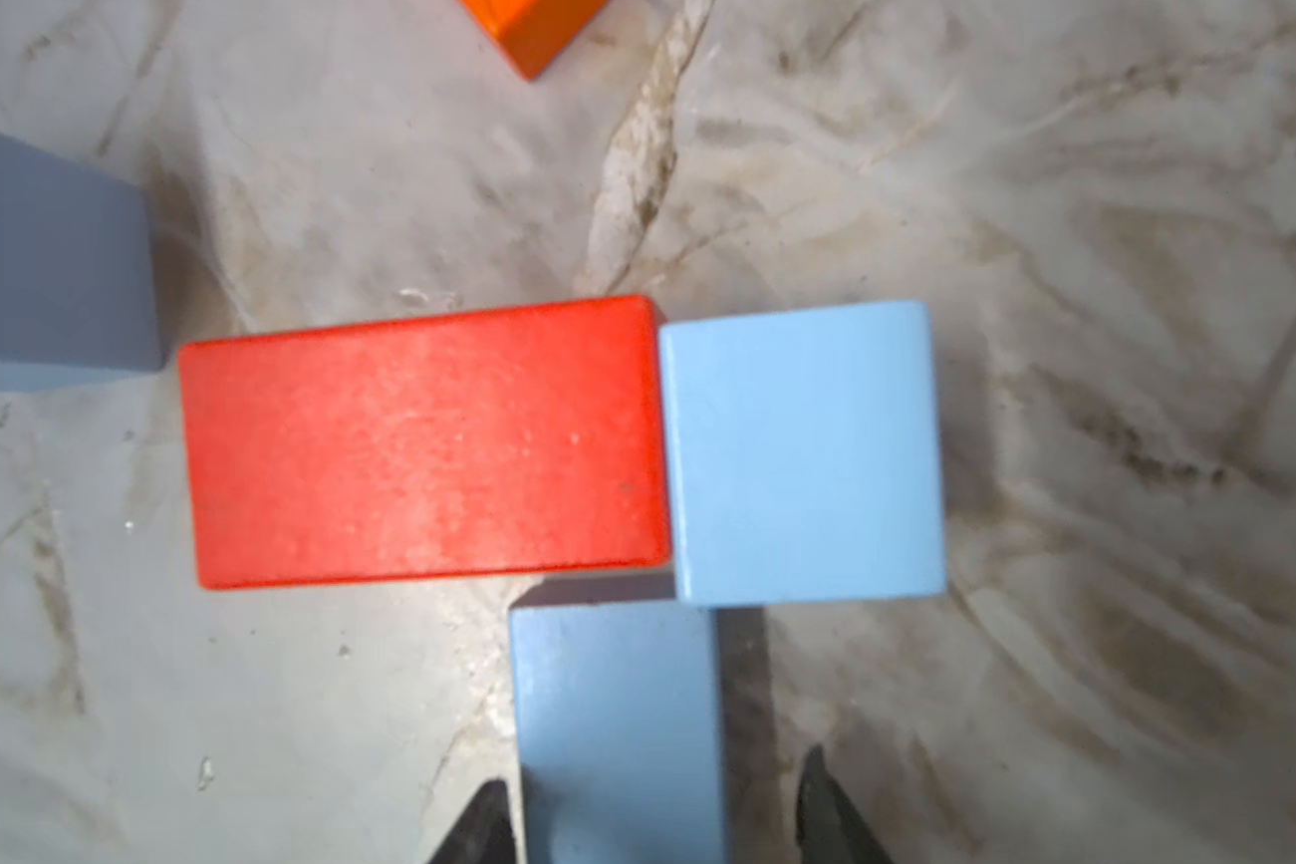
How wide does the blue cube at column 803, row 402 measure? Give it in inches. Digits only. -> 1.1
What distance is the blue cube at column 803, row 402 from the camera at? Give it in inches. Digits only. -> 2.9
